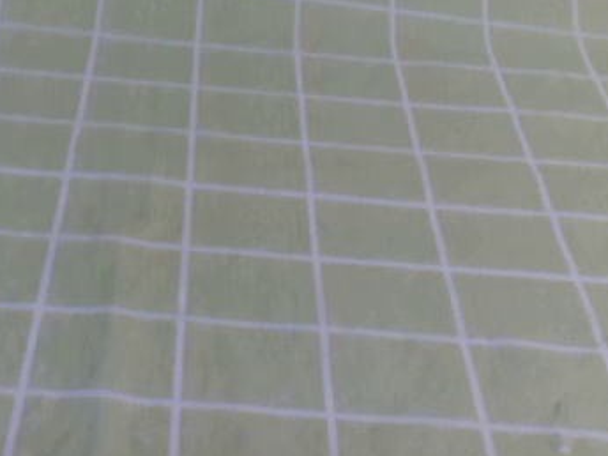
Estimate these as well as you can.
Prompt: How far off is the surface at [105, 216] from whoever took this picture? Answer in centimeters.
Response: About 39.4 centimeters.

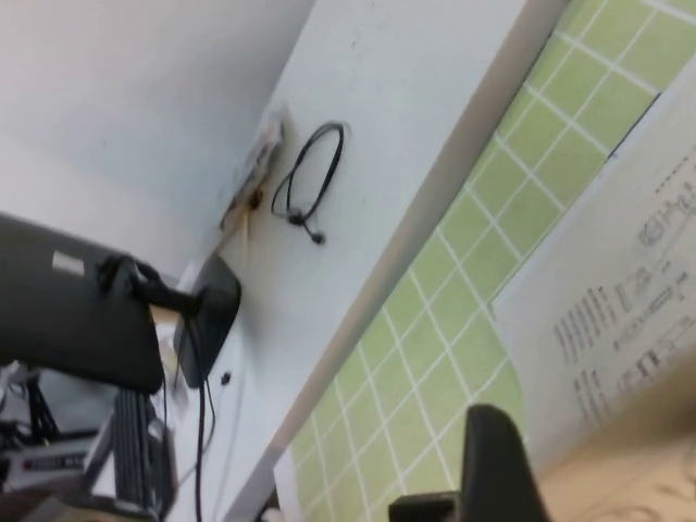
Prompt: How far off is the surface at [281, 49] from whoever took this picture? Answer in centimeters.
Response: About 114.9 centimeters.

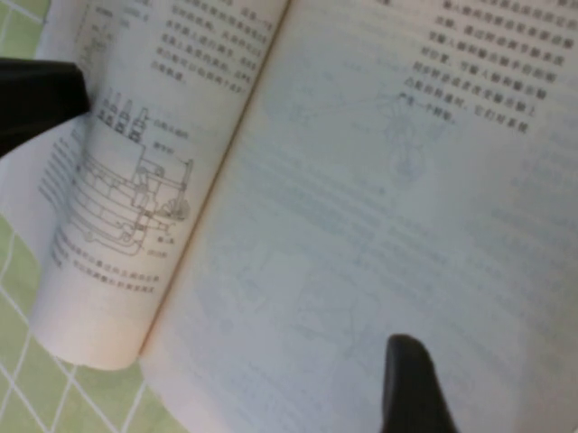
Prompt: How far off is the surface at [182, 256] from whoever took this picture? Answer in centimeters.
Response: About 24.1 centimeters.

